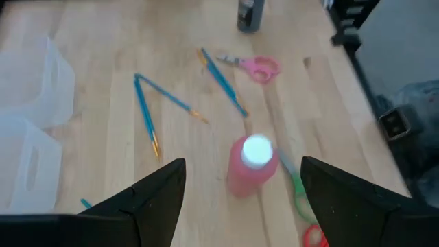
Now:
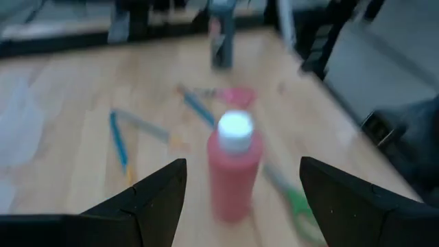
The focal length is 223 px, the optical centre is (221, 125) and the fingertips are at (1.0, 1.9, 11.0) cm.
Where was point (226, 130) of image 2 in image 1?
[248, 154]
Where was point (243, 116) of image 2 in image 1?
[265, 139]
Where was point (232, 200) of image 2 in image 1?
[245, 190]
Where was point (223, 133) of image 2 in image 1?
[245, 154]
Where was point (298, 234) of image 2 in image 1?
[296, 213]
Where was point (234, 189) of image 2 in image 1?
[248, 187]
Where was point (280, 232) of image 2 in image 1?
[281, 210]
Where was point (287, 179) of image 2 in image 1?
[293, 164]
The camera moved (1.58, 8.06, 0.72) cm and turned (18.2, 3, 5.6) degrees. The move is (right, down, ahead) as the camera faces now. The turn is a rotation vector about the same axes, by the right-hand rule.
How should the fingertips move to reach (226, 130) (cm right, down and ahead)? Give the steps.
Same point in image 1: (248, 154)
Lens distortion: small
Without the rotation = (248, 154) rotated by (-18.2, -3, -5.6) degrees = (245, 229)
Disparity in y = 229 - 130 = 99 px
Pixels from centre = 229 - 125 = 104 px
Depth = (focal length · move down - pixels from centre · move ahead) / disparity = (223 · 8.06 - 104 · 0.72) / 99 = (1797.38 - 74.88) / 99 = 1722.5 / 99 = 17.4 cm
Right of the camera = (x - centre x) · depth / focal length = (226 - 221) · 17.4 / 223 = 0.4 cm
Down from the camera = (y - centre y) · depth / focal length = (130 - 125) · 17.4 / 223 = 0.4 cm
From the fingertips = (right, down, depth) - fingertips = (0.4, 0.4, 17.4) - (1.0, 1.9, 11.0) = (-0.6, -1.5, 6.4) cm
Would the fingertips close on that exact spot? no
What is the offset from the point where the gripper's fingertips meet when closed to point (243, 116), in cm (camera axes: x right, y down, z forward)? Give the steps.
Same point in image 1: (265, 139)
Lens distortion: small
Without the rotation = (265, 139) rotated by (-18.2, -3, -5.6) degrees = (260, 209)
Disparity in y = 209 - 116 = 93 px
Pixels from centre = 209 - 125 = 84 px
Depth = (focal length · move down - pixels from centre · move ahead) / disparity = (223 · 8.06 - 84 · 0.72) / 93 = (1797.38 - 60.48) / 93 = 1736.9 / 93 = 18.7 cm
Right of the camera = (x - centre x) · depth / focal length = (243 - 221) · 18.7 / 223 = 1.8 cm
Down from the camera = (y - centre y) · depth / focal length = (116 - 125) · 18.7 / 223 = -0.8 cm
From the fingertips = (right, down, depth) - fingertips = (1.8, -0.8, 18.7) - (1.0, 1.9, 11.0) = (0.8, -2.7, 7.7) cm
Would the fingertips close on that exact spot? no
